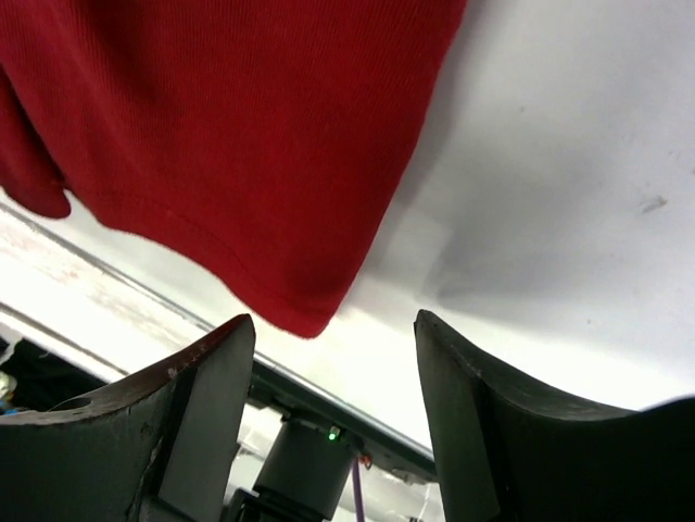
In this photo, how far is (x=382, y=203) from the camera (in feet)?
0.376

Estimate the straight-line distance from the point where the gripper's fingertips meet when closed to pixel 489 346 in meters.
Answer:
0.064

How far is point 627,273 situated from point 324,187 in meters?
0.082

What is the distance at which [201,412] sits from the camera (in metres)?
0.095

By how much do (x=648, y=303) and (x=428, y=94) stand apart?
8.4 cm

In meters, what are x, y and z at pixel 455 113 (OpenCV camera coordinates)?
(0.023, -0.033, 0.093)

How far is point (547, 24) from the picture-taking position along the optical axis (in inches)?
2.87

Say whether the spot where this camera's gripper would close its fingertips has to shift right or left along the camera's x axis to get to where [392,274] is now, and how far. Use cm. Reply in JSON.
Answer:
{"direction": "right", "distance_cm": 2.0}

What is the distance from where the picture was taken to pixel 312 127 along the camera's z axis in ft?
0.333

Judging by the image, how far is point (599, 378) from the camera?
0.154m

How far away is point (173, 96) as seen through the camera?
0.110 metres

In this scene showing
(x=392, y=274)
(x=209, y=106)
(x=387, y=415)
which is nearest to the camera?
(x=209, y=106)

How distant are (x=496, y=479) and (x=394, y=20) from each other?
7.9 centimetres

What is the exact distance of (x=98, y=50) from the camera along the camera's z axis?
99 mm

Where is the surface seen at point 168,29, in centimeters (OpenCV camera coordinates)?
(-4.0, -5.2, 9.4)

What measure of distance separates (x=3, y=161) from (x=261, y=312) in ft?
0.374

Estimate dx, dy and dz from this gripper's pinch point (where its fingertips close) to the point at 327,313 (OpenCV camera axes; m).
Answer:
(-0.004, 0.000, 0.021)

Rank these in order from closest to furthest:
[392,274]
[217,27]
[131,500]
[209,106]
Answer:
[131,500] → [217,27] → [209,106] → [392,274]

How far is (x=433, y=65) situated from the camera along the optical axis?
0.081m

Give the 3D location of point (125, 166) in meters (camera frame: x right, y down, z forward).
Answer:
(-0.078, -0.034, 0.147)

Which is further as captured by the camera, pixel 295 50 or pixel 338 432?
pixel 338 432

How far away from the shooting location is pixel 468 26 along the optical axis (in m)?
0.078

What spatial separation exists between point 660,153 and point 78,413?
0.369 ft

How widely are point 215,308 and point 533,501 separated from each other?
0.220 meters

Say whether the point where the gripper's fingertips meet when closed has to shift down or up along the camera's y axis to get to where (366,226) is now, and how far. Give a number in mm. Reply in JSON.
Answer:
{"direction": "up", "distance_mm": 30}

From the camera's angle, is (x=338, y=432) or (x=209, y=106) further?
(x=338, y=432)

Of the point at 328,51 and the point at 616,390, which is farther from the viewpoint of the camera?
the point at 616,390
